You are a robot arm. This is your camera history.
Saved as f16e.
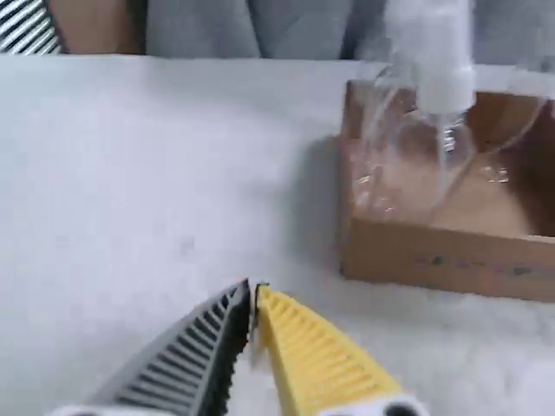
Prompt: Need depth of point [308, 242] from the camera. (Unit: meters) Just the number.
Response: 0.261

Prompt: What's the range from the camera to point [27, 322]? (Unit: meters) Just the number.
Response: 0.213

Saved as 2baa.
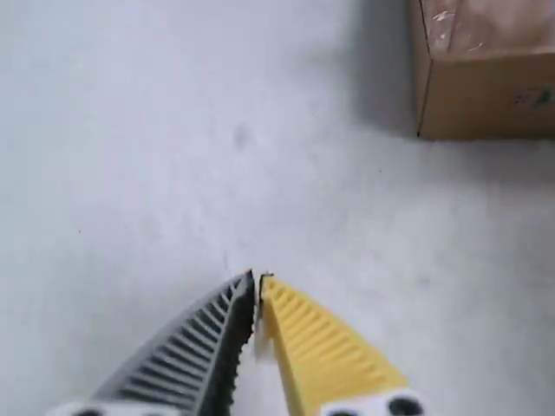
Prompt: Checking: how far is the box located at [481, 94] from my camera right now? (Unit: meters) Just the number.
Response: 0.183

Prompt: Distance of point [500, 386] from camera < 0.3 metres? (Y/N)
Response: Y.

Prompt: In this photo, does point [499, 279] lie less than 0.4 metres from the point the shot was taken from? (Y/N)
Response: Y.

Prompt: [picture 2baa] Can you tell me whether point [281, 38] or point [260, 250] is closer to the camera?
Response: point [260, 250]

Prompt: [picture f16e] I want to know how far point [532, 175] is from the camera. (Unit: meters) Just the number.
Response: 0.299

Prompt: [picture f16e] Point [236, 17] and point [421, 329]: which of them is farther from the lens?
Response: point [236, 17]

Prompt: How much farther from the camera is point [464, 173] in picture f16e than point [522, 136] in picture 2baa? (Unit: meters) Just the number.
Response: 0.098

